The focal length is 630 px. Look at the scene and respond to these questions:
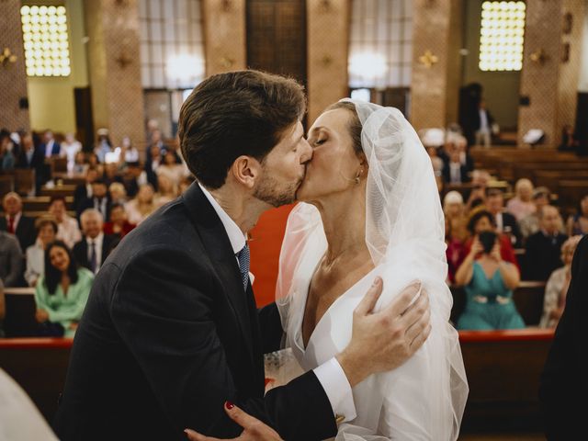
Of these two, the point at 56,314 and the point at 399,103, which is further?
the point at 399,103

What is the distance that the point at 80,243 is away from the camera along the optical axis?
6.73 metres

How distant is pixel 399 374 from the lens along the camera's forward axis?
188 centimetres

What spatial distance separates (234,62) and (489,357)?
15450 mm

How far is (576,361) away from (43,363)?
11.7ft

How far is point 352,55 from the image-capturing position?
19.6 metres

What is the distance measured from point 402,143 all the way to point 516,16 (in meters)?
24.2

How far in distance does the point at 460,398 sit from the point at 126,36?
17.3 m

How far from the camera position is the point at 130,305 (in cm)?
153

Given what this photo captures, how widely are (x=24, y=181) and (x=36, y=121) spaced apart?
1147 centimetres

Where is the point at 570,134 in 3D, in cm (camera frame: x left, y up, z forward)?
(-781, 243, 1780)

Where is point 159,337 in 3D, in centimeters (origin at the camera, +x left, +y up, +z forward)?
(33, -28, 153)

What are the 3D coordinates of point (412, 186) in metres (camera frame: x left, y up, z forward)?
(-0.41, 0.12, 2.18)

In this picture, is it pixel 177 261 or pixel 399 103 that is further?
pixel 399 103

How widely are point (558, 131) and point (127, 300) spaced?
62.0ft

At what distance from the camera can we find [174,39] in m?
19.2

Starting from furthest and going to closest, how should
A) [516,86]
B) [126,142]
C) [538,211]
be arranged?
[516,86] → [126,142] → [538,211]

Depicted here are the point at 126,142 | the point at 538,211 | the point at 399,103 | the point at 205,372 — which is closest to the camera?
the point at 205,372

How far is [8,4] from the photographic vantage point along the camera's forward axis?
15328 mm

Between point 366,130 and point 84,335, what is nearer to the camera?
point 84,335

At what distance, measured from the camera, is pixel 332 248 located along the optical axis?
2.35m

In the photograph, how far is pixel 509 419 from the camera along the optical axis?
4520mm

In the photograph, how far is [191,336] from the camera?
1.53m
